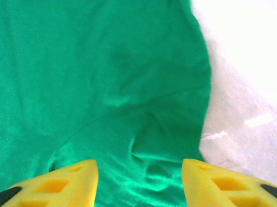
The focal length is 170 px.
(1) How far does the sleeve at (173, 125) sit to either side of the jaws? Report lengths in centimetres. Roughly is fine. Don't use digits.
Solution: right three centimetres
